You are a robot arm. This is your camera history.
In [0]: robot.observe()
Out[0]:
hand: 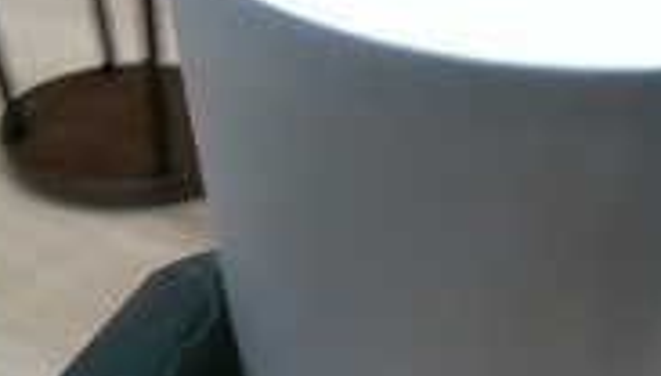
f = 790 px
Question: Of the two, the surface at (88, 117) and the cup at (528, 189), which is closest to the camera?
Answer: cup at (528, 189)

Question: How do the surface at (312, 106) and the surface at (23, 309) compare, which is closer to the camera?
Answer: surface at (312, 106)

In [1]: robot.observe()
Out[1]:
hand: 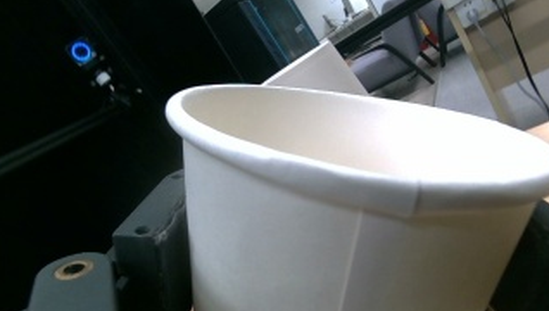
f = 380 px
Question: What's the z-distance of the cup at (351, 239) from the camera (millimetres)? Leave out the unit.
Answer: 48

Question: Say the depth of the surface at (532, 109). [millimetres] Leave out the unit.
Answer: 1363

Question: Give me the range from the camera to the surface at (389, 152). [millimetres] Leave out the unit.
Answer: 107

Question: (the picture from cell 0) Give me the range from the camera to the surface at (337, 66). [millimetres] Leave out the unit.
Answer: 45

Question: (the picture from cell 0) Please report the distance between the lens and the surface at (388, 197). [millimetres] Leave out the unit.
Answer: 48

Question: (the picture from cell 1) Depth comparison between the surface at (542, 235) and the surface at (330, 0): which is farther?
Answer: surface at (330, 0)

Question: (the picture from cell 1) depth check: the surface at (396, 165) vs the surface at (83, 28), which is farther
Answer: surface at (83, 28)

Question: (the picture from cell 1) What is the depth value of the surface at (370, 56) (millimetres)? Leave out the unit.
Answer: 3303

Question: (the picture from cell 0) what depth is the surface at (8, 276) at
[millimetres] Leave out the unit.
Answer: 278

